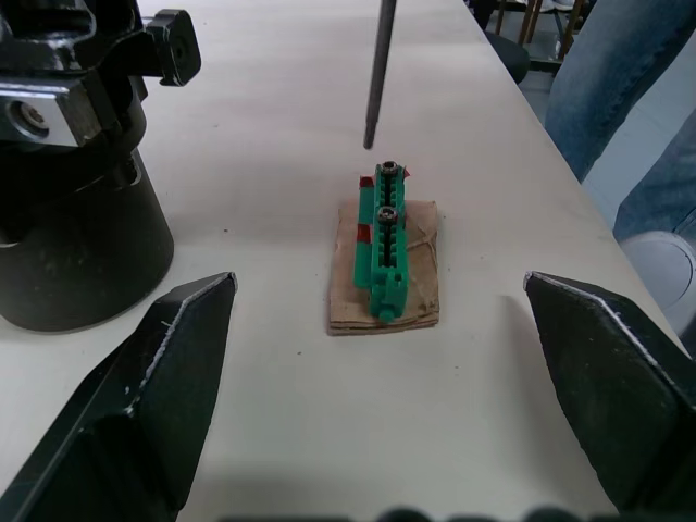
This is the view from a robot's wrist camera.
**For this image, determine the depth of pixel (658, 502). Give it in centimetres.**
Close to 6 cm.

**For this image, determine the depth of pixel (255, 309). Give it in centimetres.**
Close to 11 cm.

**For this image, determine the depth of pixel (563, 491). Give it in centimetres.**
Close to 8 cm.

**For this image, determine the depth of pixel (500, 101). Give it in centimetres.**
Close to 19 cm.

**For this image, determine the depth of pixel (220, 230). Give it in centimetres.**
Close to 13 cm.

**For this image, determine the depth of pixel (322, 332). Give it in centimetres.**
Close to 10 cm.

